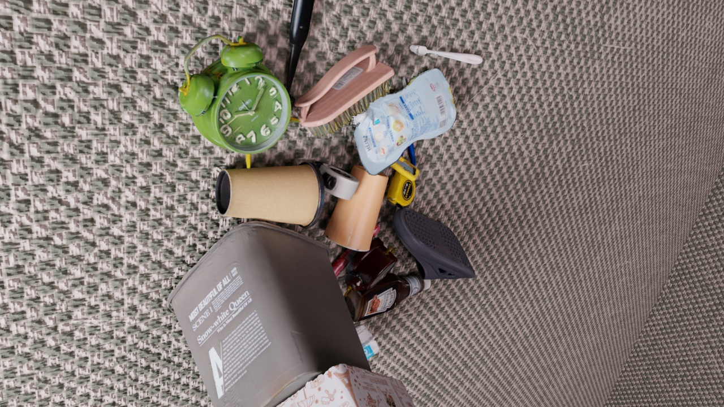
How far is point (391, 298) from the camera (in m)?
0.984
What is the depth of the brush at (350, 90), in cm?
71.0
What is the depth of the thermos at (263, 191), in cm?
70.2
